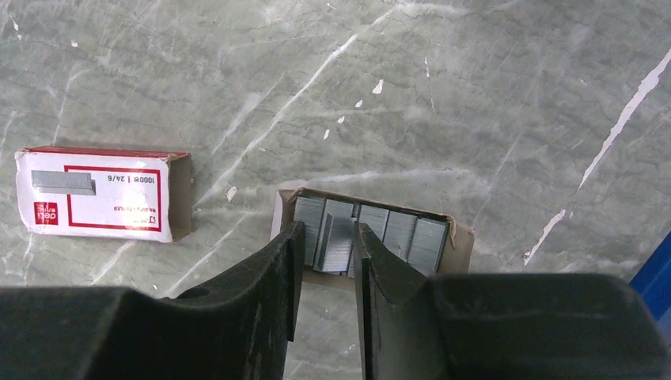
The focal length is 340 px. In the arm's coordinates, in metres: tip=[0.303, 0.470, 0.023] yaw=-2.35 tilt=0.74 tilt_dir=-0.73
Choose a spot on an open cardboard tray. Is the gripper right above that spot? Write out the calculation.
Open cardboard tray: pixel (396, 229)
Going straight down, the gripper lands at: (328, 230)
Offset right in the picture ~ 0.029 m
Offset up in the picture ~ 0.001 m
Picture right, in the arm's axes = (cos(yaw), sin(yaw)) = (cos(-2.35), sin(-2.35)) = (-0.703, -0.711)
Picture up, in the arm's axes = (-sin(yaw), cos(yaw)) = (0.711, -0.703)
Move = offset right * picture right + offset up * picture up = 0.029 * (-0.703, -0.711) + 0.001 * (0.711, -0.703) = (-0.020, -0.021) m
Target = tip + move = (0.303, 0.470) + (-0.020, -0.021) = (0.283, 0.449) m
Distance to move = sqrt((-0.020)**2 + (-0.021)**2) = 0.029 m
Lined up (within 0.02 m)? 0.029 >= 0.02, so no
